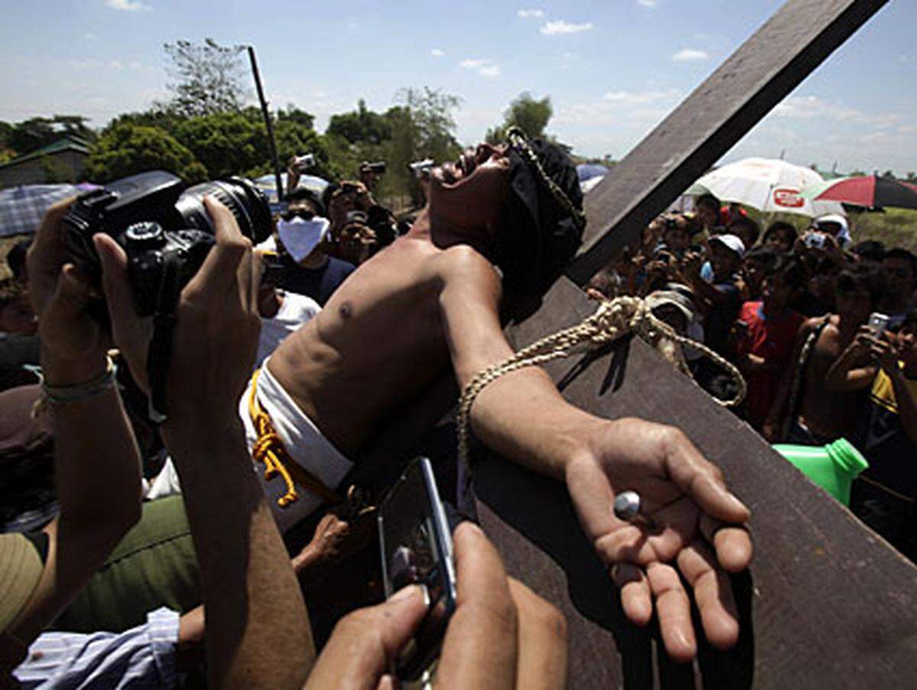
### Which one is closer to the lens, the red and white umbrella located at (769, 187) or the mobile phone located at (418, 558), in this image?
mobile phone

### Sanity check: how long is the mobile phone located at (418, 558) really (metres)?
0.12

